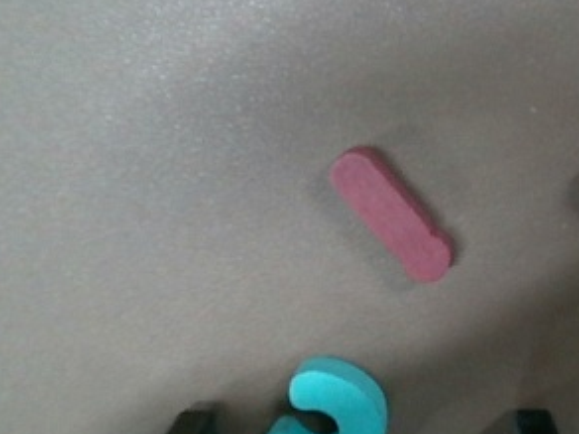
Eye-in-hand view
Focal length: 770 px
What distance is pixel (353, 365) from the camera at, in m? Its depth is about 0.152 metres.
What depth would a depth sensor at the camera report for pixel (153, 36), in m? 0.146 metres.
What's the z-distance of pixel (379, 337) from the camera, in m? About 0.150 metres from the camera.
Estimate the camera's range to pixel (556, 284). (Unit: m) Somewhere near 0.141 metres.
Please tell me the depth of pixel (250, 203) as seen from the camera. (Unit: m) Roughly 0.149 metres from the viewpoint.
